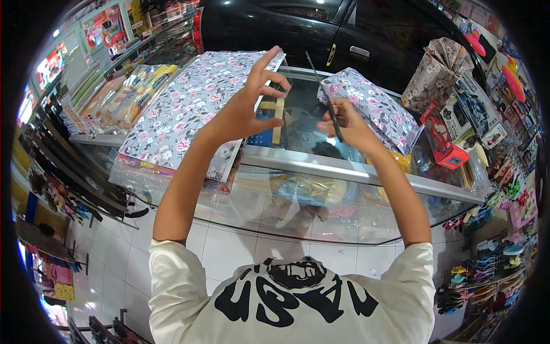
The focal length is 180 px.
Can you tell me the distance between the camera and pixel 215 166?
28.8 centimetres

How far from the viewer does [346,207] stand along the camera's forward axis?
2.448 feet

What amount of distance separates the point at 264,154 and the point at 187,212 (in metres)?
0.180

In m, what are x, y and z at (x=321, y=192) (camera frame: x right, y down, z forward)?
(0.114, 0.040, 0.475)

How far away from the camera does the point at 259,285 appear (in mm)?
229

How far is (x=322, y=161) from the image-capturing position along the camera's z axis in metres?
0.339

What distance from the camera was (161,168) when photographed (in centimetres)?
28.9

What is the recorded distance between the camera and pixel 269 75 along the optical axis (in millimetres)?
216

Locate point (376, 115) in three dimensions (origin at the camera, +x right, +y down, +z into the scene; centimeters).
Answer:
(21.0, -13.4, 32.4)

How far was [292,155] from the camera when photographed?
1.115 ft

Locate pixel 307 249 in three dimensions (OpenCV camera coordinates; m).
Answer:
(0.215, 0.547, 1.262)

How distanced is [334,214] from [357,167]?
0.418 meters

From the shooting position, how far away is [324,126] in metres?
0.287

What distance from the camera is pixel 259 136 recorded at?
42.2 centimetres
